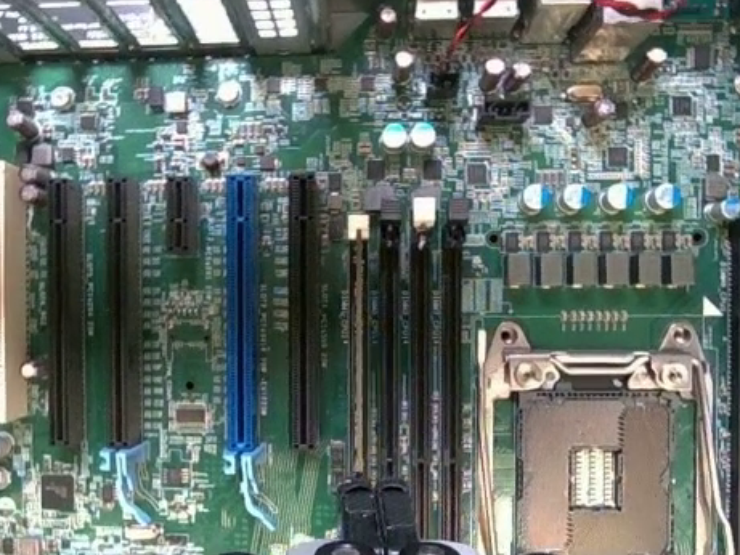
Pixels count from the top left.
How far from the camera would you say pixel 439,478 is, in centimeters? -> Roughly 20.8 centimeters.
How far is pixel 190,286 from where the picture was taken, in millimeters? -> About 214 millimeters from the camera.
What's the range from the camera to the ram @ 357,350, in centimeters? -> I'd say 20.9 centimeters.
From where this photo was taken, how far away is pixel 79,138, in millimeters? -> I'd estimate 216 millimeters.
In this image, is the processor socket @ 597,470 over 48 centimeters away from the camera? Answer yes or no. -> No.
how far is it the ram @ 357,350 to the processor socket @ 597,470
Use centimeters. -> Just about 8.9 centimeters.
